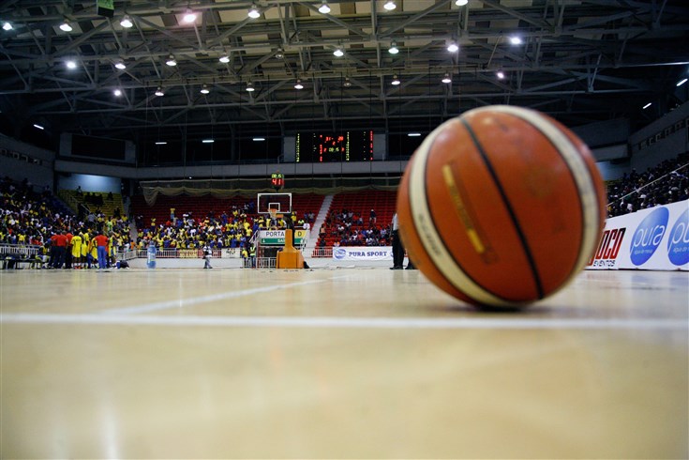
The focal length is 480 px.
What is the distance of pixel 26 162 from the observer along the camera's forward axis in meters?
23.2

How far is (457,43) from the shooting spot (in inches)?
544

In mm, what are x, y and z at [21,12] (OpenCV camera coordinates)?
(-9482, -6363, 13977)

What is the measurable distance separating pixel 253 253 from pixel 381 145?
10.00 m

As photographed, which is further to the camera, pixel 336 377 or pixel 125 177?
pixel 125 177

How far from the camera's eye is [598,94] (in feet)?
69.3

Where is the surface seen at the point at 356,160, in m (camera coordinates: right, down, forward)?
(0.60, -3.43, 23.41)

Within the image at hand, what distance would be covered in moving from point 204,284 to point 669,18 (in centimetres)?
1647

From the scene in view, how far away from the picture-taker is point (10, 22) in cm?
1331

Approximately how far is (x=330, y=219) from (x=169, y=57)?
33.9ft

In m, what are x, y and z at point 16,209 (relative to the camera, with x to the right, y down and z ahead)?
(-13.47, -0.83, 19.58)

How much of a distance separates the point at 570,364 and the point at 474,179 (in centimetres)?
87

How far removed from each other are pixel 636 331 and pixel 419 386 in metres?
0.80

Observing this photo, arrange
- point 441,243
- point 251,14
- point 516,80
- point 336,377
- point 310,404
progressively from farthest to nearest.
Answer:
1. point 516,80
2. point 251,14
3. point 441,243
4. point 336,377
5. point 310,404

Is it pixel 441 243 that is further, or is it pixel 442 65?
pixel 442 65

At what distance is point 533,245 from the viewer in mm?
1579

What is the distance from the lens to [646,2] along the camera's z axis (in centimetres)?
1327

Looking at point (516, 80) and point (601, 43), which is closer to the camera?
point (601, 43)

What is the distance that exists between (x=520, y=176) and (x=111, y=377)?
51.0 inches

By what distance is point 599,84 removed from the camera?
1972cm

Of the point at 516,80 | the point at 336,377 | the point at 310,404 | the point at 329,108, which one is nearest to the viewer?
the point at 310,404

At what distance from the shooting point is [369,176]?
81.4ft

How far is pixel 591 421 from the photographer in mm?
556
